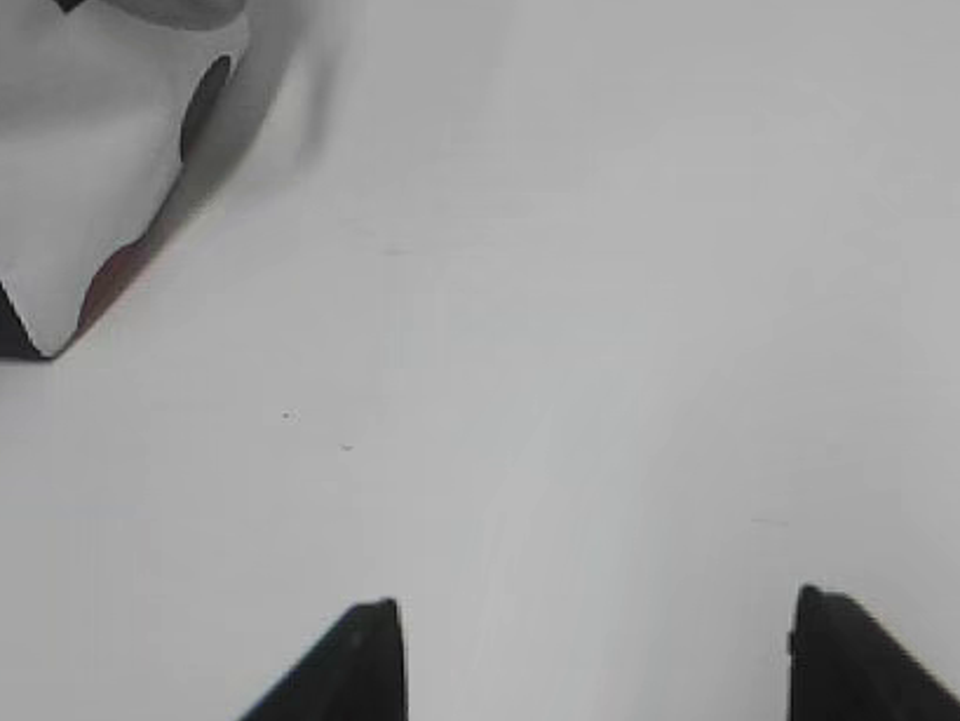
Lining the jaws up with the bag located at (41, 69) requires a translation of 18.2 centimetres to the left and 2.4 centimetres up.
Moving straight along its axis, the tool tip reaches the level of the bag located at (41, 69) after 31.7 centimetres.
